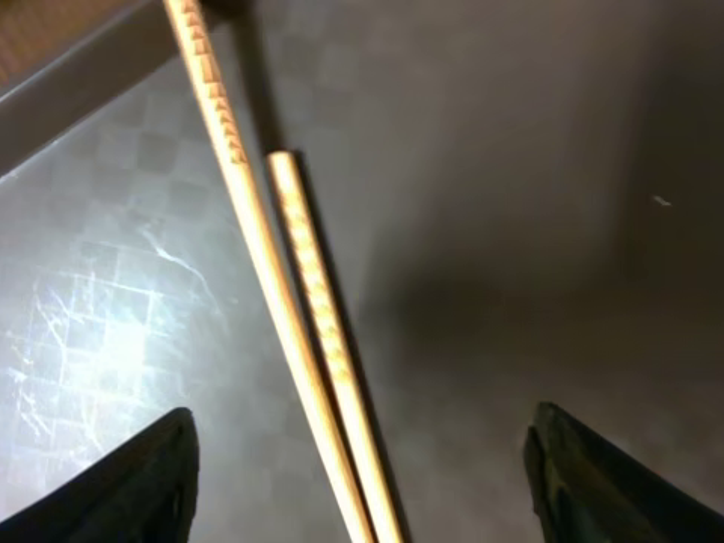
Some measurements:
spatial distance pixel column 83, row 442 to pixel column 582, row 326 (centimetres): 17.0
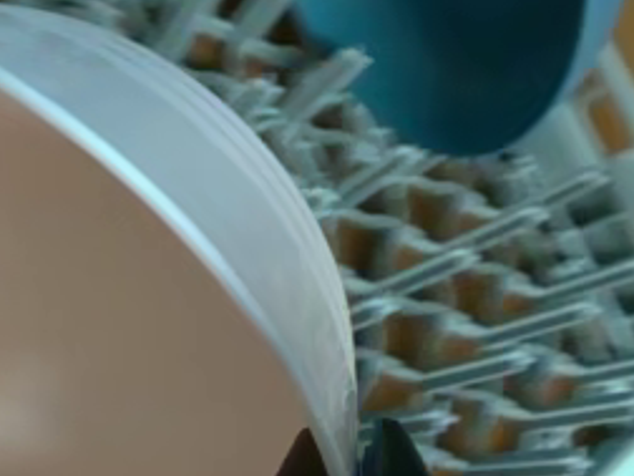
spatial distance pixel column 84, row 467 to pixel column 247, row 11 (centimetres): 32.8
